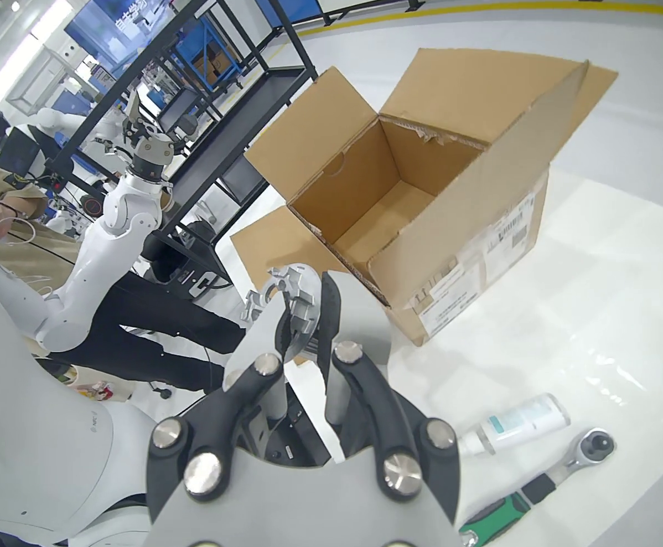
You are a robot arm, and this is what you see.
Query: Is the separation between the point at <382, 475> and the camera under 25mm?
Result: no
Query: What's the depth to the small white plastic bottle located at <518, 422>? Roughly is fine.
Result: 298mm
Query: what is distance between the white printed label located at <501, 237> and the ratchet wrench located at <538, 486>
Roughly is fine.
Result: 280mm
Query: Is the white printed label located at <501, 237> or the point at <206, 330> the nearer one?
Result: the white printed label located at <501, 237>
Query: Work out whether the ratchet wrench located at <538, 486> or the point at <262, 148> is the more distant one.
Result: the point at <262, 148>
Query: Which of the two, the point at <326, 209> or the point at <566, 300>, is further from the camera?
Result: the point at <326, 209>
